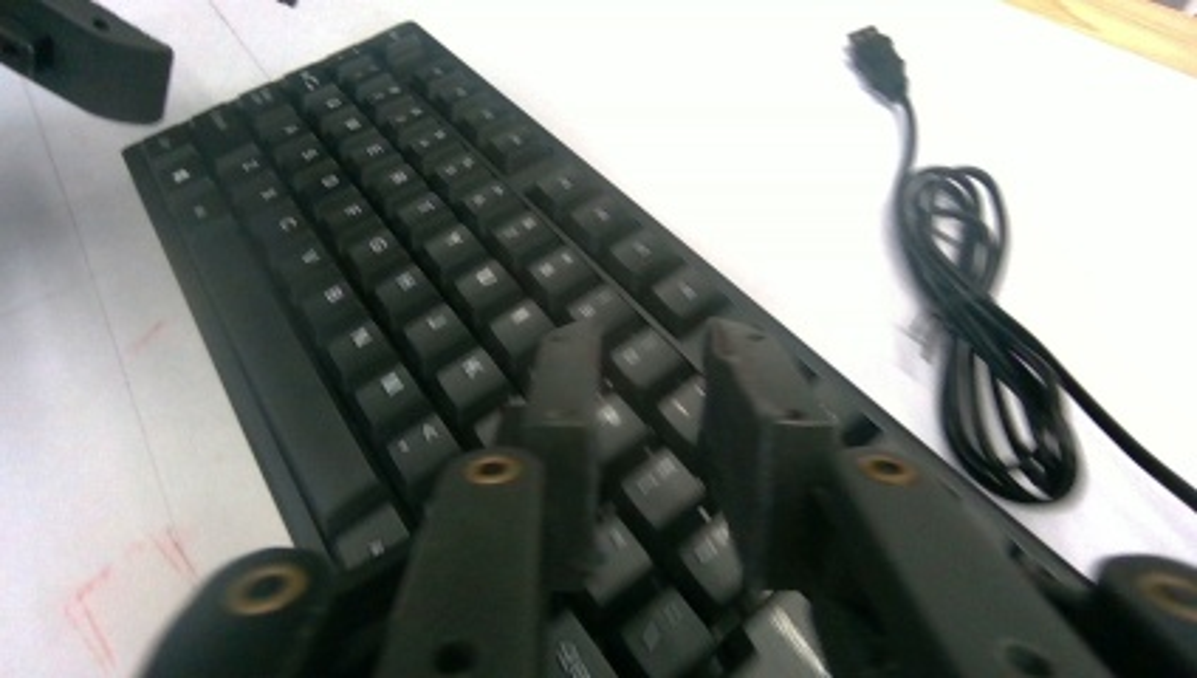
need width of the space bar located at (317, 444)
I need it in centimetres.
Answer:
Roughly 1.6 cm
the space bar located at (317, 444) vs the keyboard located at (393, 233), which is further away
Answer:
The keyboard
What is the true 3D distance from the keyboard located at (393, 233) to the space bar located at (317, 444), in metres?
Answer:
Roughly 0.075 m
